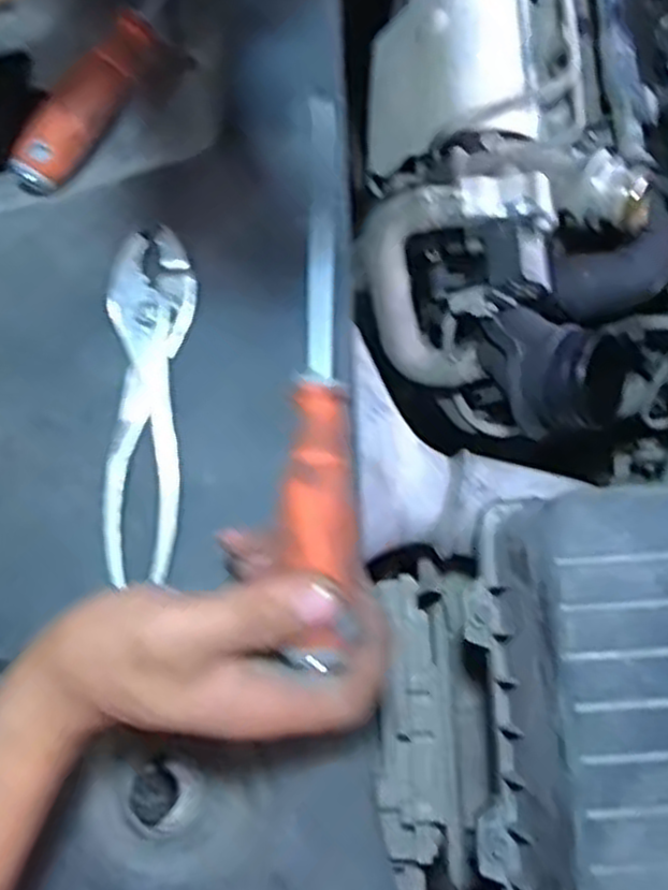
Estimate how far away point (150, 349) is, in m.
0.396
